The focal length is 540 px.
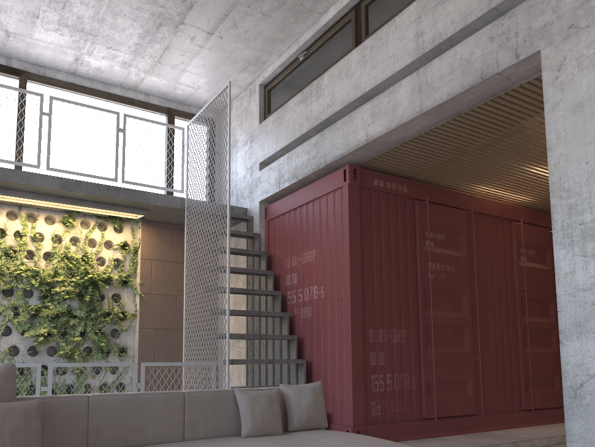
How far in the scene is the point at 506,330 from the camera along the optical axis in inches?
282

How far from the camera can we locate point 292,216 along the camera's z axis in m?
7.09

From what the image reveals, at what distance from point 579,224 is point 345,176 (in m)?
3.14

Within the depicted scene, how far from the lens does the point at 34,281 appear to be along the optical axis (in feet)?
22.6

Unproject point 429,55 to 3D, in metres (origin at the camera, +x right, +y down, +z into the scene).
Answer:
(1.23, -1.54, 5.28)

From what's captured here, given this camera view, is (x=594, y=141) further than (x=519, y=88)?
No

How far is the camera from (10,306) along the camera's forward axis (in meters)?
6.86

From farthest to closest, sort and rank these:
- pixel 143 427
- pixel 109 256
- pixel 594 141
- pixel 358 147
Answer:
pixel 109 256, pixel 358 147, pixel 594 141, pixel 143 427

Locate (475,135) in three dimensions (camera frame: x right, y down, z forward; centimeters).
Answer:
(182, -88, 568)

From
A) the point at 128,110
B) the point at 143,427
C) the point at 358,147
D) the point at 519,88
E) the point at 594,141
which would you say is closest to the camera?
the point at 143,427

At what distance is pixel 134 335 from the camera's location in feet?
25.0

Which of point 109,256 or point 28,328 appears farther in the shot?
point 109,256

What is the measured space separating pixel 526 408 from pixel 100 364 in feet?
18.0

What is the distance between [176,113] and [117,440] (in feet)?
21.1

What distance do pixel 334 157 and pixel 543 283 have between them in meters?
3.83

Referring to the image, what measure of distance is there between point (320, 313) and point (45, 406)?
3660 mm

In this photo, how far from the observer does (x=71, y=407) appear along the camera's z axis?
313 cm

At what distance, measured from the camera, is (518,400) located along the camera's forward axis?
23.0ft

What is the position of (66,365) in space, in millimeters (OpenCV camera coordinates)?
(-2229, 1361, 5039)

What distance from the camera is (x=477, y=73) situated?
4656 millimetres

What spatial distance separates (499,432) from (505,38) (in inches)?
180

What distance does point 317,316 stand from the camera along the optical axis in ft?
20.7
